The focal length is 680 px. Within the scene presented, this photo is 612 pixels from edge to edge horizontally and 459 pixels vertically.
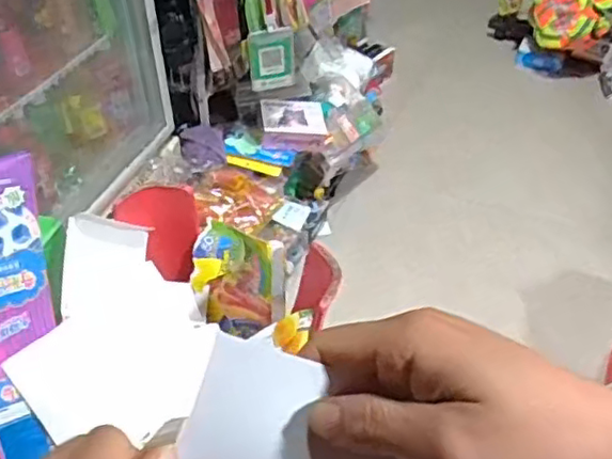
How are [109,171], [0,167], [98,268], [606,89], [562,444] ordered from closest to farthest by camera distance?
[562,444], [0,167], [98,268], [109,171], [606,89]

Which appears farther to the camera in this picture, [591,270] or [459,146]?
[459,146]

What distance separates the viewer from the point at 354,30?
2.22m

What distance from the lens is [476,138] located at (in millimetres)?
1799

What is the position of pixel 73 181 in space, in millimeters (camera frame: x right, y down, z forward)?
(-502, -103, 1444)

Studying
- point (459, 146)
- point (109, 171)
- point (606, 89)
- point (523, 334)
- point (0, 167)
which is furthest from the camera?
point (606, 89)

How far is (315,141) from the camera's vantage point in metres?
1.52

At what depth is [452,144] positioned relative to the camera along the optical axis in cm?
180.7

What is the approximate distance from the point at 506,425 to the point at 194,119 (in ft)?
4.53

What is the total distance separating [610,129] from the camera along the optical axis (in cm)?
184.5

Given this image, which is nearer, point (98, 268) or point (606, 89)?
point (98, 268)

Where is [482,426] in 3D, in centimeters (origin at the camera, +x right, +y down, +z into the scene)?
(6.1, 6.9, 24.1)

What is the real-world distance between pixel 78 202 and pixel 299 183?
1.798ft

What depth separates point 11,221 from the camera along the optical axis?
0.69 meters

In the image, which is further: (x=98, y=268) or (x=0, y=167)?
(x=98, y=268)

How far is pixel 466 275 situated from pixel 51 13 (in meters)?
1.08

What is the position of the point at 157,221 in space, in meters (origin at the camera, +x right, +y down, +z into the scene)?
(-0.184, -0.010, 0.833)

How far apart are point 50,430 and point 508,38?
6.762 feet

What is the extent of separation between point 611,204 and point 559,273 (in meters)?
0.22

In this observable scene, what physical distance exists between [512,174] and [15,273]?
1.30 meters

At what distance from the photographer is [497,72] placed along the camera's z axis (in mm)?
2009

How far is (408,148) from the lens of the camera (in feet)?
6.03

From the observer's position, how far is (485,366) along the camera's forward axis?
0.25 metres
